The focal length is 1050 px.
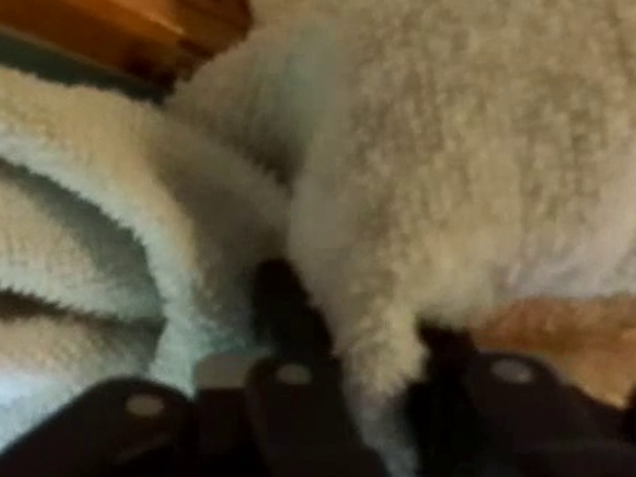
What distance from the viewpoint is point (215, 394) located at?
0.13 meters

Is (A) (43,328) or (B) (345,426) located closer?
(B) (345,426)

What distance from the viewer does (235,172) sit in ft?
0.49

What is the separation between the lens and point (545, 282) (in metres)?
0.14

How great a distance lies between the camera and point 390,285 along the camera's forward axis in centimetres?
13.3

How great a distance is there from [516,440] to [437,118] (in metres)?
0.04

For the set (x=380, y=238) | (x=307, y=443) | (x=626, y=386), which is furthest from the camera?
(x=626, y=386)

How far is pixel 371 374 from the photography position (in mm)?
134

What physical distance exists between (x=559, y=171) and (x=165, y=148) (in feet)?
0.17

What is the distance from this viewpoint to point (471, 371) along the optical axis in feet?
0.44

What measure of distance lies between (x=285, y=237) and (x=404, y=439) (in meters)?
0.03

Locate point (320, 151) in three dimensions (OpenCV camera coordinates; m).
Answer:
(0.000, -0.011, 0.138)

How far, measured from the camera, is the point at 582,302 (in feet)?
0.50

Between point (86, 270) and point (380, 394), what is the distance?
4.4 centimetres

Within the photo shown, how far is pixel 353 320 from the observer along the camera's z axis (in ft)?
0.44

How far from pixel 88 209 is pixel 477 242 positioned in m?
0.05

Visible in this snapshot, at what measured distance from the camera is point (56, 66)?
6.64 inches

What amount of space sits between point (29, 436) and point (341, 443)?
0.109 ft

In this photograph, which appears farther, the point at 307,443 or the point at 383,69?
the point at 383,69

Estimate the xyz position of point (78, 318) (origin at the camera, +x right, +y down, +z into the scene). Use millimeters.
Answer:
(-35, 12, 151)

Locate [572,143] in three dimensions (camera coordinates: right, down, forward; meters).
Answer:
(0.031, -0.012, 0.136)

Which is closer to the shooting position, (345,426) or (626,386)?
(345,426)

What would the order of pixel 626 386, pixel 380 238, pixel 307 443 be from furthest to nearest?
pixel 626 386, pixel 380 238, pixel 307 443
